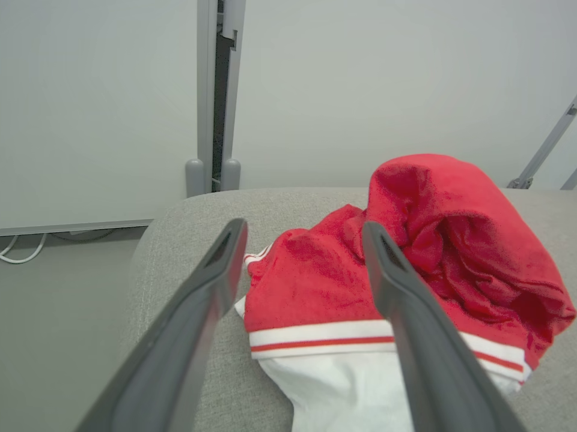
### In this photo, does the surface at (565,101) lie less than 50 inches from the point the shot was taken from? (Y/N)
Y.

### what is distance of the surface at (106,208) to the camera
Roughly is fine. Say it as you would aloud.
Twenty-five inches.

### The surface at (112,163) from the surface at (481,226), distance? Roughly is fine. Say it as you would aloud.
Twenty-five inches.

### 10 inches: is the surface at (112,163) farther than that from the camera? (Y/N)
Y.

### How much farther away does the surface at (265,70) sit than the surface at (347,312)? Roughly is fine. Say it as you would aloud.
Fourteen inches.

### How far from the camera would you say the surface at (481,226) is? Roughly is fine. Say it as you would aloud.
Seven inches.

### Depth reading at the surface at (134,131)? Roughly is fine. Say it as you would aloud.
Twenty-two inches.

